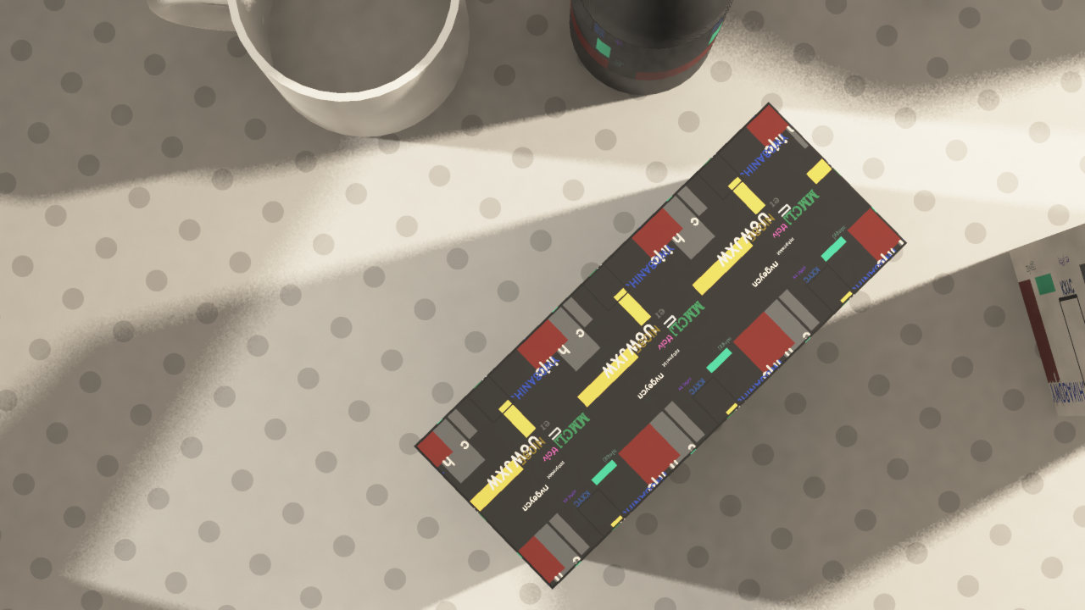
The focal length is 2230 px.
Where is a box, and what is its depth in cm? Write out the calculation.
Position in the image: (660, 345)
Edge pixels: (483, 517), (837, 172)
Apparent size = √((837 − 483)² + (517 − 172)²) = 494 px
True size ≈ 15.7 cm
Distance = focal length × true size ÷ apparent size = 2230 × 15.7 ÷ 494 = 70.9 cm
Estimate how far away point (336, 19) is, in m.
0.908
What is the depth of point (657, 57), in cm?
81.4
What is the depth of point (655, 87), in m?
0.892
